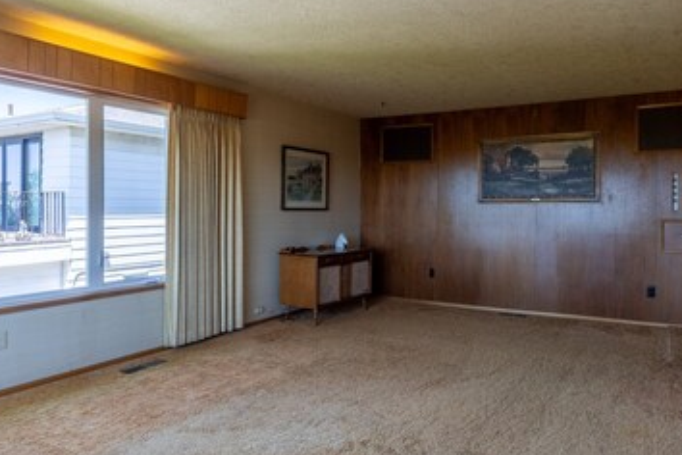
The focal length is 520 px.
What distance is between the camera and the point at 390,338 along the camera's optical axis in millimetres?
4987

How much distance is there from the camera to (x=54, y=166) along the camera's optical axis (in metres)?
4.10

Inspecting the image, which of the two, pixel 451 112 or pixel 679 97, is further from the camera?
pixel 451 112

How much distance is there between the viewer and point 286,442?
2851 millimetres

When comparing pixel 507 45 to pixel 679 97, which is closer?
pixel 507 45

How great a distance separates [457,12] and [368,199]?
4088 mm

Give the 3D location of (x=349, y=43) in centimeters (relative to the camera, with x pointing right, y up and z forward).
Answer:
(8, 141, 395)

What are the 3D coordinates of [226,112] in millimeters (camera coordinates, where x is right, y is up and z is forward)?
(-1068, 1097, 5001)

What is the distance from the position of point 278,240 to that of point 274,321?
2.88ft

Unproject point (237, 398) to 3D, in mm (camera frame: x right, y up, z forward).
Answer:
(-654, -1097, 3500)

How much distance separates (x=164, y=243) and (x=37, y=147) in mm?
1216

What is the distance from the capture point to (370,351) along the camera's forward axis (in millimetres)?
4543

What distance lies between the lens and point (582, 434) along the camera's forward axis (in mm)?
2846

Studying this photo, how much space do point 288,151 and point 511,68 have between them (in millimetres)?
2607

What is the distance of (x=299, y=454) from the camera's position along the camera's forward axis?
272 cm

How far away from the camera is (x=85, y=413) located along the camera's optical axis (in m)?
3.30

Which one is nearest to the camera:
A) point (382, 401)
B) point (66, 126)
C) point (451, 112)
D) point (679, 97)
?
point (382, 401)

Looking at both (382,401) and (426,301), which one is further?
(426,301)

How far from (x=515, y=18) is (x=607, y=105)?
9.50 ft

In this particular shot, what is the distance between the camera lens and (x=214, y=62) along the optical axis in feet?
15.1

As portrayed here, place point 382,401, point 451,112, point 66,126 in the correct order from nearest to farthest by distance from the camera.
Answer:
point 382,401
point 66,126
point 451,112

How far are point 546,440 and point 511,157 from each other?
4.02m

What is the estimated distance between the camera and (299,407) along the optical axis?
10.9ft
